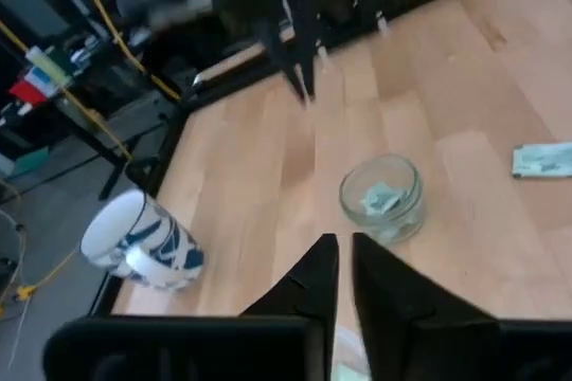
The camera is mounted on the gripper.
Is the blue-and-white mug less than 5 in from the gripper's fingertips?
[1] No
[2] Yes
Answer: 1
